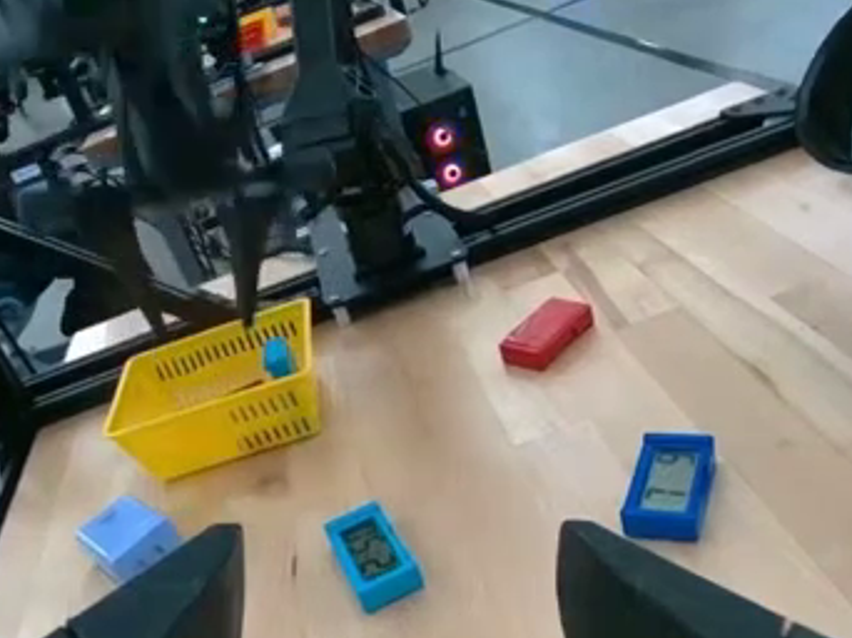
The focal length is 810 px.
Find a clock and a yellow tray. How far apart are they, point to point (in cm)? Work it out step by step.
Clock: at (671, 487), depth ≈ 39.9 cm
Yellow tray: at (200, 412), depth ≈ 54.2 cm
Difference in the image plane ≈ 25.9 cm
Depth difference = 54.2 − 39.9 = 14.3 cm
Straight-line distance = √(difference in the image plane² + depth difference²) = √(25.9² + 14.3²) = 29.6 cm
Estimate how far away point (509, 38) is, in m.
4.704
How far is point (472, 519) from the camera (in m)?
0.448
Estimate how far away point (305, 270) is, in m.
0.787
